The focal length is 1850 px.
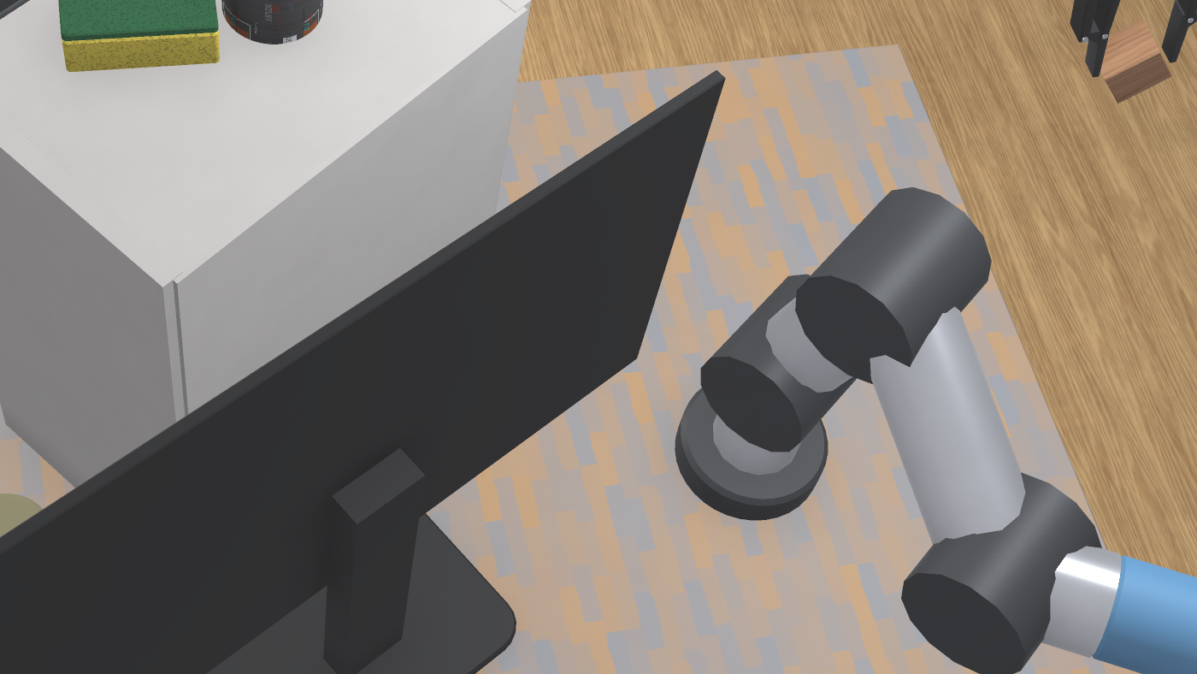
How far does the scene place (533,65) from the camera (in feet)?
9.40

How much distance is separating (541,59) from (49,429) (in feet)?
5.26

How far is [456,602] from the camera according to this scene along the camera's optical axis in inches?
56.07

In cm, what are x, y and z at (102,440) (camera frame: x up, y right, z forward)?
(-7.3, -35.1, 131.1)

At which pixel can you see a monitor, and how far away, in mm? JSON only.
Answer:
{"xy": [354, 450], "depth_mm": 1134}

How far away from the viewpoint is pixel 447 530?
1466mm

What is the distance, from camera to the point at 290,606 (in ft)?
4.12

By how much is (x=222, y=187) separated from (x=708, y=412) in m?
0.55

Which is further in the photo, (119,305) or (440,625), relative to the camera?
(440,625)

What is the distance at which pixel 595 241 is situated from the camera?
117.1 cm

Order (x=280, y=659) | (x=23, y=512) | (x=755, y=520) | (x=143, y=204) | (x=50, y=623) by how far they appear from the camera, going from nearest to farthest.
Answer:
(x=50, y=623) < (x=143, y=204) < (x=23, y=512) < (x=280, y=659) < (x=755, y=520)

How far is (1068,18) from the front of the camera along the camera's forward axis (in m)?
3.08

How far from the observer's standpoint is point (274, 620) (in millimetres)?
1252

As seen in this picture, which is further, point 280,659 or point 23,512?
point 280,659

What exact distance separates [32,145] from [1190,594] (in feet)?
2.55

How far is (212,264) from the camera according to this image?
1068mm

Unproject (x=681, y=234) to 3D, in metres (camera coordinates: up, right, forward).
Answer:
(0.091, 0.073, 1.650)

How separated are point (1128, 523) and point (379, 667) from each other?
59.14 inches
